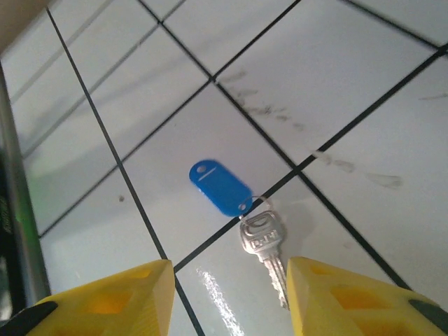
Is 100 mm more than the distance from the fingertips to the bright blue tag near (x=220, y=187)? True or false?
true
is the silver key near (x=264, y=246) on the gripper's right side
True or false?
true
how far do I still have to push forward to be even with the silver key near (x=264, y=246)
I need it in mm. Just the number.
50
